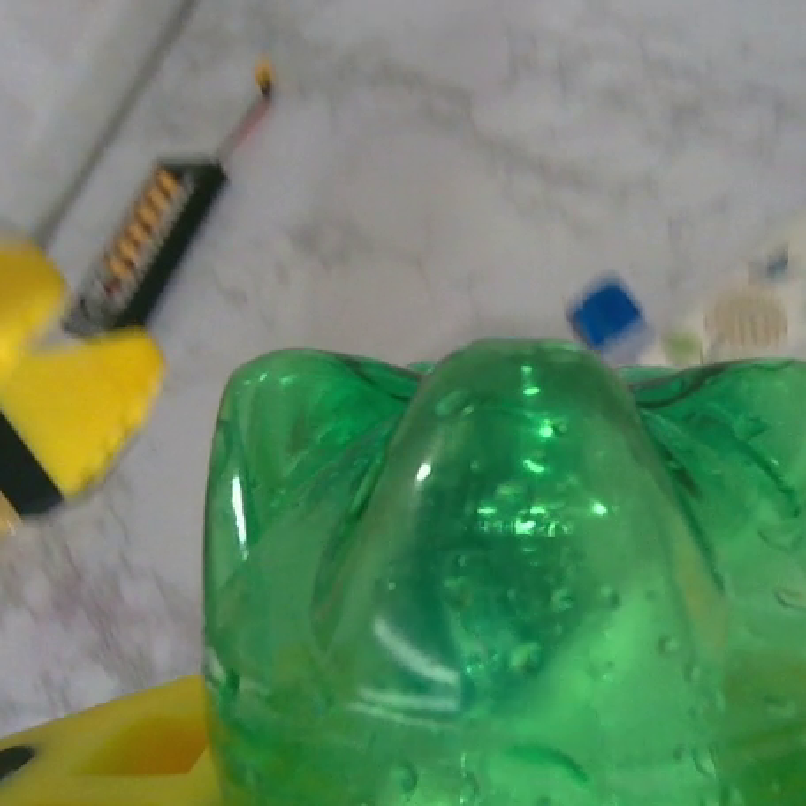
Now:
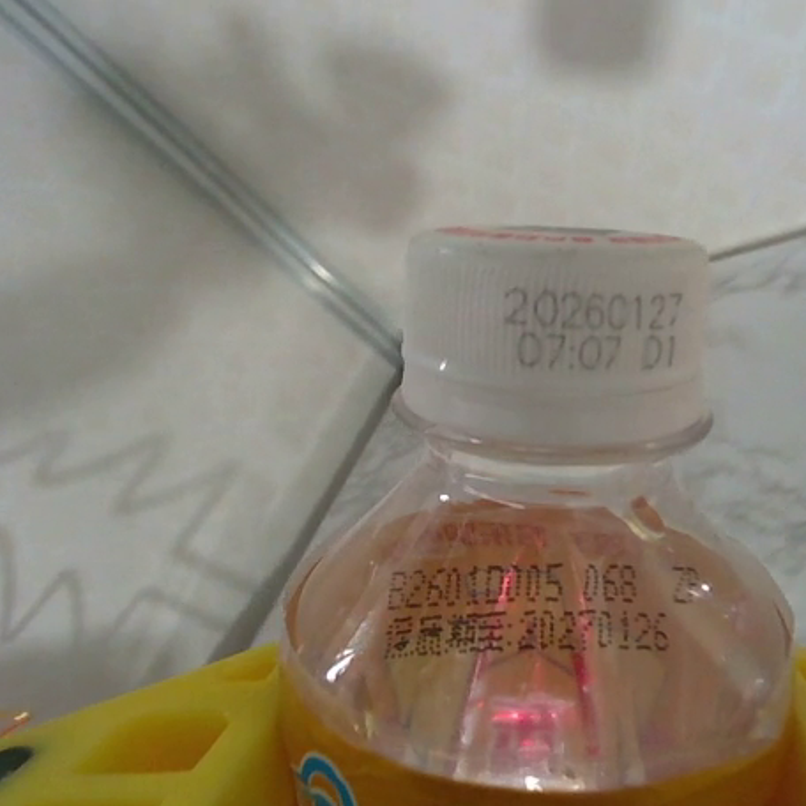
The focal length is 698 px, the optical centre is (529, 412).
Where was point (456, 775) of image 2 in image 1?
moved
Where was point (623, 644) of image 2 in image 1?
moved
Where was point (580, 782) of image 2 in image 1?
moved
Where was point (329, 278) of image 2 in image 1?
out of view
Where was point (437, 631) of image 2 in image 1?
moved
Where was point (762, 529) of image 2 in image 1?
[643, 110]
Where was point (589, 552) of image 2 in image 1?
moved
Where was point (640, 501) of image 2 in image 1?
moved
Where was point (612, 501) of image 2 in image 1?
moved
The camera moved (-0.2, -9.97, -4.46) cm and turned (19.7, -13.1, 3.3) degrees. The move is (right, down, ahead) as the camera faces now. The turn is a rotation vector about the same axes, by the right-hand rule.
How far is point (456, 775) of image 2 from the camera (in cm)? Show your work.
Match in image 1: it moved, so can't triangulate
Depth ≈ 6.0 cm
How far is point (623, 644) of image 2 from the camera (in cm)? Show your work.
Match in image 1: it moved, so can't triangulate
Depth ≈ 6.9 cm
